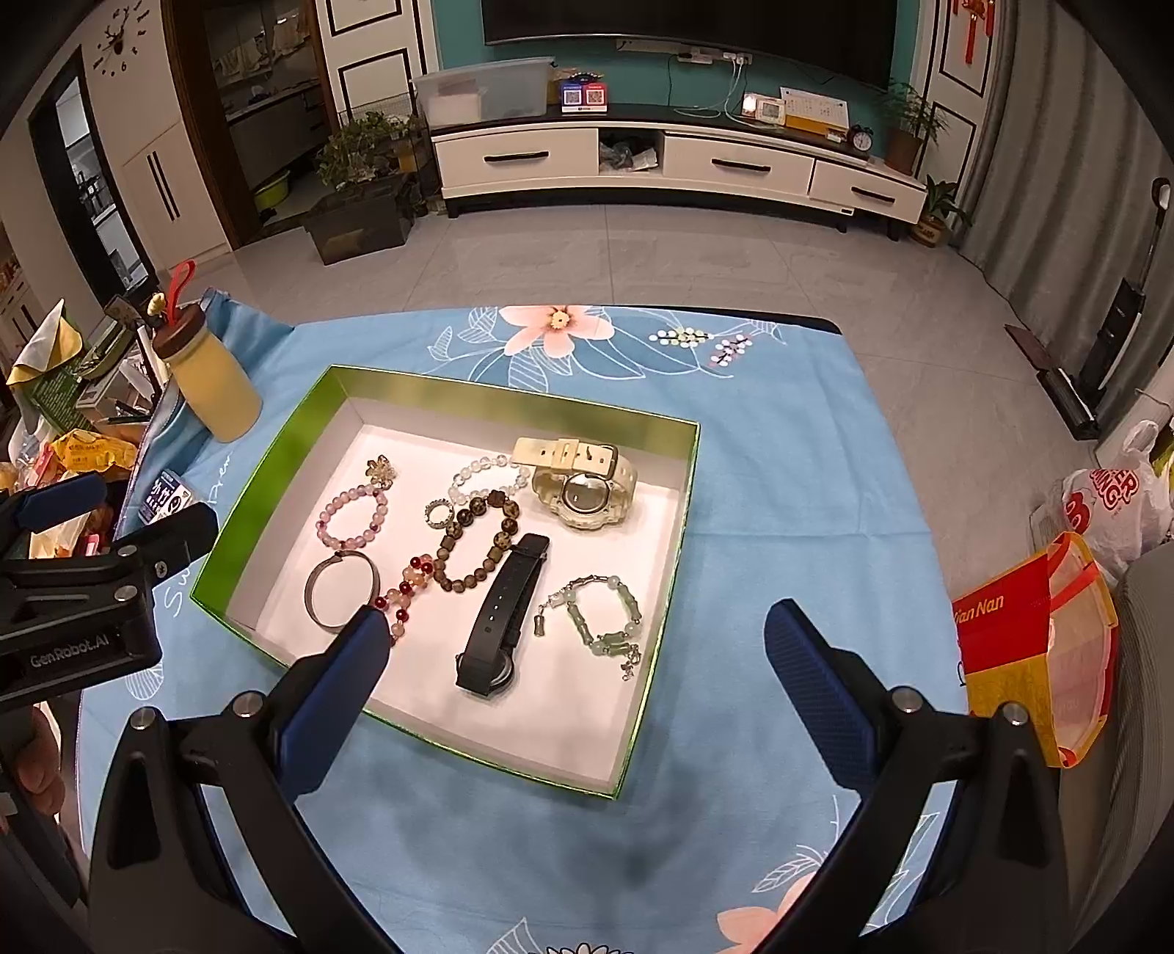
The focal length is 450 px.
1. Laying a cloth over one half of the frame, left or right, which half leaves the gold brooch uncovered?
right
2. Of the cream watch @ (588,492) and the gold brooch, how many sit further left in the photo than the gold brooch: none or one?
none
